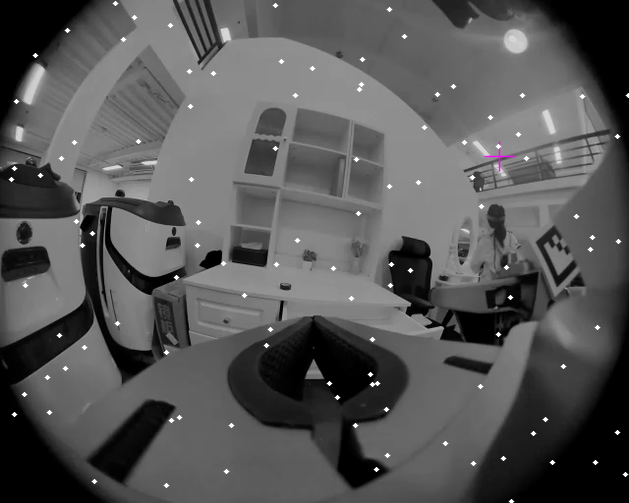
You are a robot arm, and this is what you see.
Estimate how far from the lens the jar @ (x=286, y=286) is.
23.7 inches
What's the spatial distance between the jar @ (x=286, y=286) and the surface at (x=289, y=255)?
20.3 inches
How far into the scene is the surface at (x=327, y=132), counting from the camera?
40.8 inches
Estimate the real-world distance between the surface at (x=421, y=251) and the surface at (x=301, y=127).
59.5 inches
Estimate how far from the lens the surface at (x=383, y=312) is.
25.3 inches
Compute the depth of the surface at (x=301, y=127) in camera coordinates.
39.7 inches
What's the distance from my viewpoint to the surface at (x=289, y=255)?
43.5 inches
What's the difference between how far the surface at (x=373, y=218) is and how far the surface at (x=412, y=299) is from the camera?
8.8 inches
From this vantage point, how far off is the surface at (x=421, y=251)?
46.8 inches
